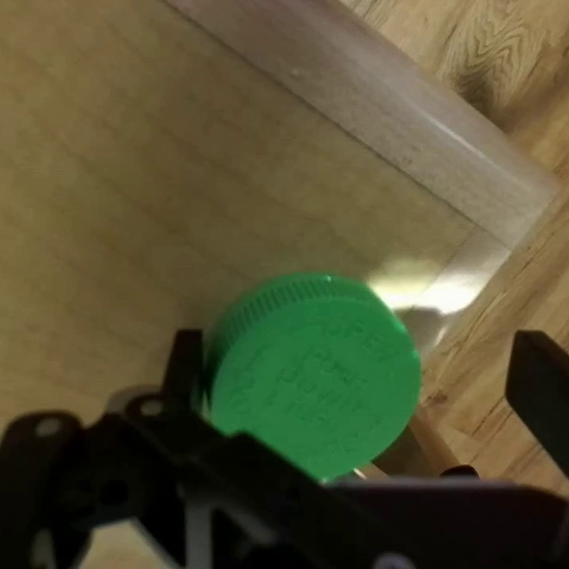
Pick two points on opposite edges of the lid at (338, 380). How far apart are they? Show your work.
Real size ≈ 5.7 cm
Opposite edges: (218, 320), (410, 417)
Size in pixels = √((410 - 218)² + (417 - 320)²) = 215 px
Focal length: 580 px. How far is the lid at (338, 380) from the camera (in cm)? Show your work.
Distance from the camera = focal length · real size / size in pixels = 580 · 5.7 / 215 = 15.4 cm
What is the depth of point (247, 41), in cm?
13.5
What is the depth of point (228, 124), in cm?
14.2
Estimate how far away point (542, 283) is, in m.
1.16
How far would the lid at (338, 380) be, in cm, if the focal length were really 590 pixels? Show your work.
Distance from the camera = focal length · real size / size in pixels = 590 · 5.7 / 215 = 15.6 cm
